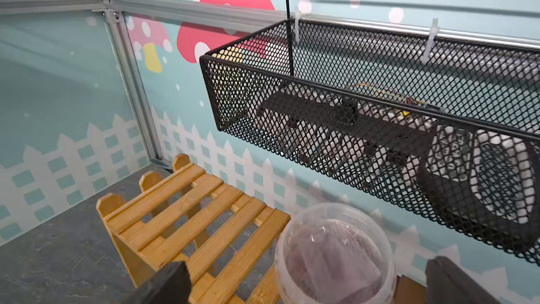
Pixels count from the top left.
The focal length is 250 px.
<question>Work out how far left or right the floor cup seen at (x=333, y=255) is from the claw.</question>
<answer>1.5 centimetres right, approximately.</answer>
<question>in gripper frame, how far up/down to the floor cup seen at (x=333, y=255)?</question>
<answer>The gripper should go 3.7 centimetres down.</answer>
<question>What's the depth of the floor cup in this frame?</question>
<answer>Estimated at 14.9 centimetres.</answer>
